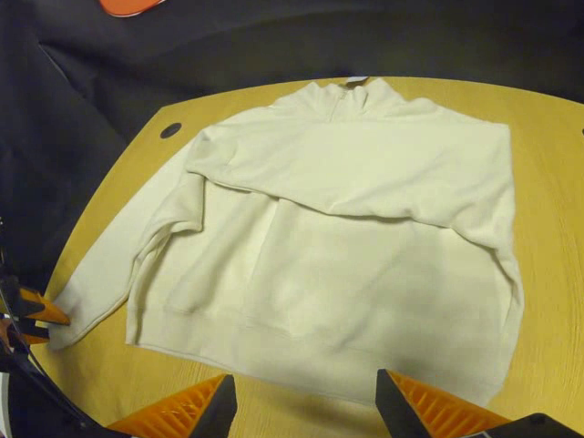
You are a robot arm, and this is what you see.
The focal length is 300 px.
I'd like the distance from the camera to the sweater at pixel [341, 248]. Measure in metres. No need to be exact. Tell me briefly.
Somewhere near 0.30 meters.
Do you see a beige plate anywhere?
no
